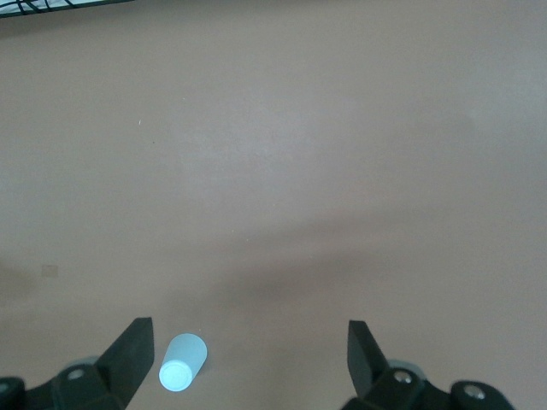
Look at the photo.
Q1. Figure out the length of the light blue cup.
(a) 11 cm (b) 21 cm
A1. a

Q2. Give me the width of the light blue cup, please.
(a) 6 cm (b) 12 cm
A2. a

